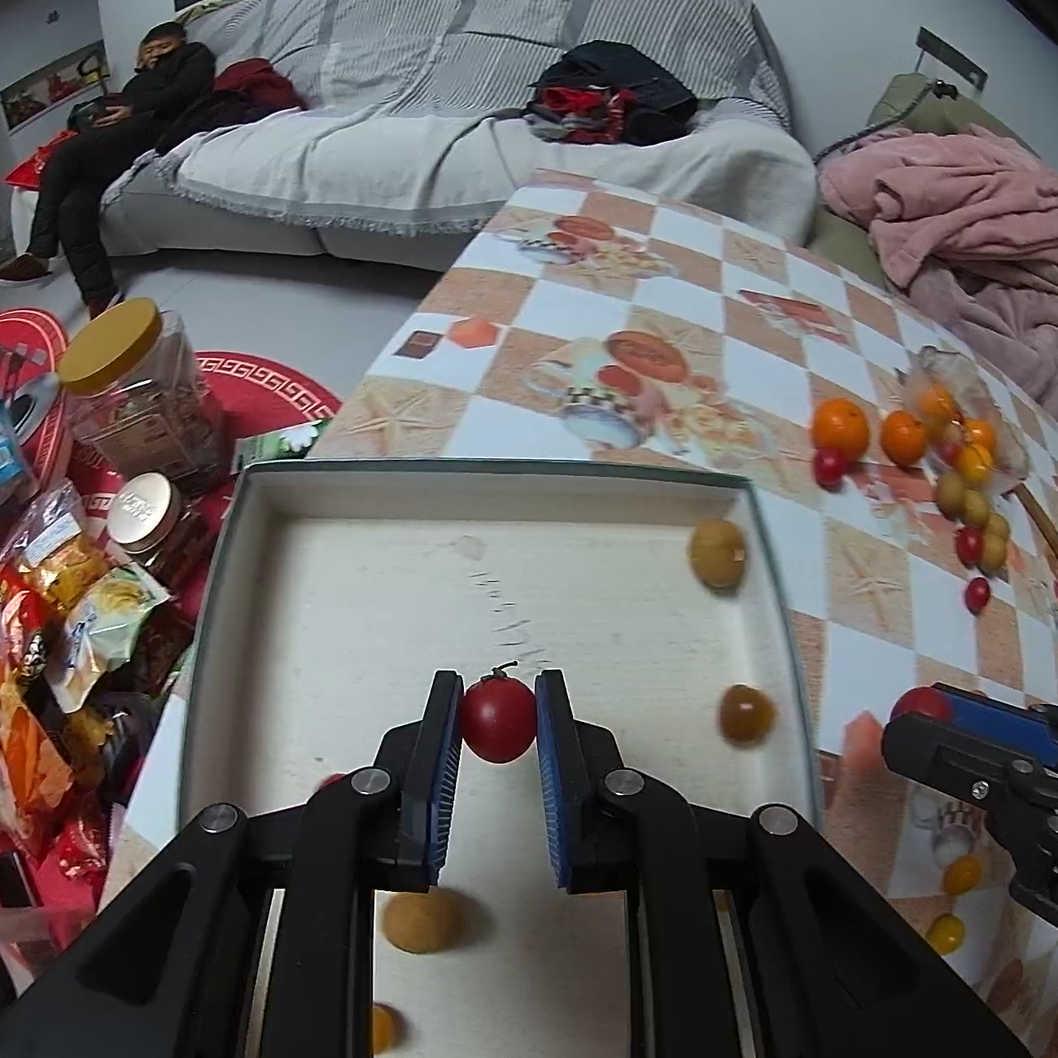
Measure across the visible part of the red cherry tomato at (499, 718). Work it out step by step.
Real size ≈ 2.0 cm
Endpoints: (472, 686), (526, 749)
Size in pixels = √((526 − 472)² + (749 − 686)²) = 83 px
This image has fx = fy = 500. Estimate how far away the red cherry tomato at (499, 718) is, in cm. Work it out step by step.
Depth = focal length × real size / size in pixels = 500 × 2.0 / 83 = 12.0 cm
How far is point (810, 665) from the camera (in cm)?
19.0
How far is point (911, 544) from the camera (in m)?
0.225
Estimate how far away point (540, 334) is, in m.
0.276
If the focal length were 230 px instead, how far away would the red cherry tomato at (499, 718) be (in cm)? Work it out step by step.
Depth = focal length × real size / size in pixels = 230 × 2.0 / 83 = 5.5 cm
